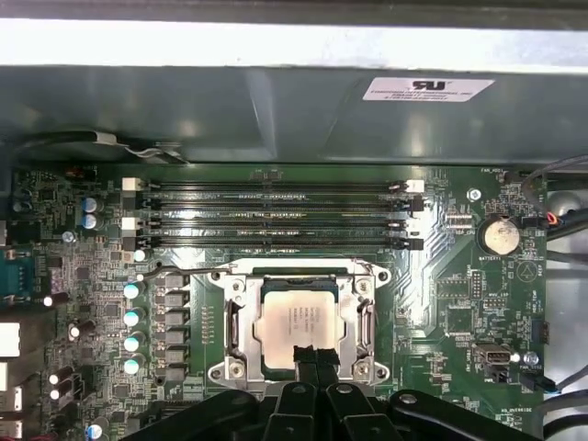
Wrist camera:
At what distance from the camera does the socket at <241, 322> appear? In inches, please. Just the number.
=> 7.9
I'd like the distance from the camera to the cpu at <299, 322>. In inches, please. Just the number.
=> 7.9
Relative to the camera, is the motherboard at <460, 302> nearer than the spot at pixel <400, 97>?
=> No
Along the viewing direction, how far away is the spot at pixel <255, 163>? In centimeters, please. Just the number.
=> 20.7
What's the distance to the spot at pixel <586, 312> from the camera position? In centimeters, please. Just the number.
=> 22.6
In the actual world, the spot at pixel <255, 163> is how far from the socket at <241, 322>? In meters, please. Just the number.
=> 0.090
